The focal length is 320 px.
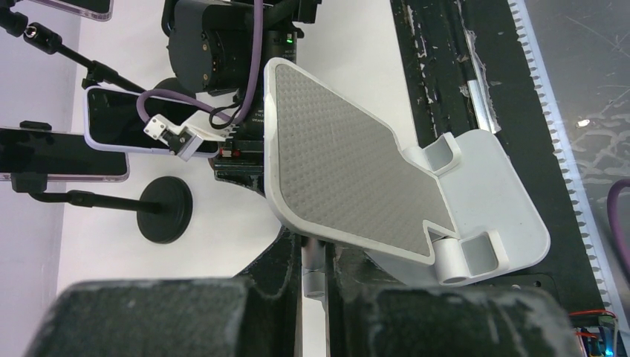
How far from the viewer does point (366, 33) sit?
1.480 feet

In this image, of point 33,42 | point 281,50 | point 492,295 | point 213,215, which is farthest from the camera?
point 213,215

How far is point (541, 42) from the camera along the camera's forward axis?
35.8 cm

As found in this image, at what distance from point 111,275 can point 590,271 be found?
0.678 m

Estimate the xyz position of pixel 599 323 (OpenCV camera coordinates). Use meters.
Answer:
(0.255, 0.131, 0.290)

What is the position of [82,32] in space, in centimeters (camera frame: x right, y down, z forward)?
(-55.7, -34.4, 74.4)

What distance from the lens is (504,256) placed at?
11.5 centimetres

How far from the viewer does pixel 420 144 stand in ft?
1.292

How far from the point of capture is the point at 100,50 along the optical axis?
0.702 meters

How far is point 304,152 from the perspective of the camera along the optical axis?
89mm

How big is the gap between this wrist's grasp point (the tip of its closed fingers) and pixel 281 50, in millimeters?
187

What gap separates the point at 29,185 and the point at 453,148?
0.409 m

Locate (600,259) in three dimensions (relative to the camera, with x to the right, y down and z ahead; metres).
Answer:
(0.268, 0.076, 0.304)

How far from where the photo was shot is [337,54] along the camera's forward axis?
1.518 ft

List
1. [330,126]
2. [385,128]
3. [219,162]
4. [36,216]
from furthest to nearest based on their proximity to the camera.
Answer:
[36,216] → [219,162] → [385,128] → [330,126]

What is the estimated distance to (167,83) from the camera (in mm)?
575

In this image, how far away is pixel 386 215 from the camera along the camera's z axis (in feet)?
0.330

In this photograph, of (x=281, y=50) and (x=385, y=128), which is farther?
(x=281, y=50)

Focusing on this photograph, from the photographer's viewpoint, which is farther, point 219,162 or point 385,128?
point 219,162

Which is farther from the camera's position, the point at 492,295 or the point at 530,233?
the point at 530,233

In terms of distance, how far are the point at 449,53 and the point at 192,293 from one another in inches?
17.25

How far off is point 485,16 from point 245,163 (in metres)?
0.338

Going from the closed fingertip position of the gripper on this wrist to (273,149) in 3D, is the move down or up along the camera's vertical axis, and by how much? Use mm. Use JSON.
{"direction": "up", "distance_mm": 26}

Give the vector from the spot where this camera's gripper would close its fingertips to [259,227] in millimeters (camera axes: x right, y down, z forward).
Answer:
(-84, 49, 310)

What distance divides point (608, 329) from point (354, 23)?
0.451m

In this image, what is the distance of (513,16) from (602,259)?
281mm

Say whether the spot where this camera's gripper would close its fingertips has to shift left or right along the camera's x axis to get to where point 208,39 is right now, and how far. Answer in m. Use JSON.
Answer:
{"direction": "left", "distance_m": 0.078}
